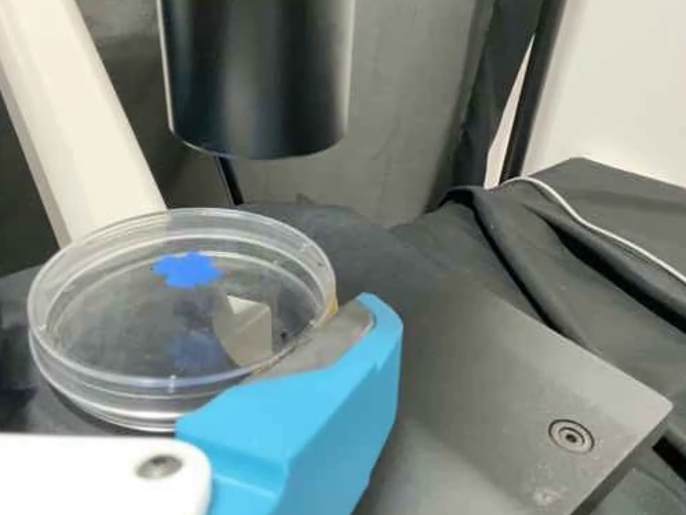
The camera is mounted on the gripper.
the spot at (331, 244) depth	265 mm
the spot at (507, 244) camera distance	659 mm
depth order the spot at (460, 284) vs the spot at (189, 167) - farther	The spot at (189, 167)
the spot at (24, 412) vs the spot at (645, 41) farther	The spot at (645, 41)
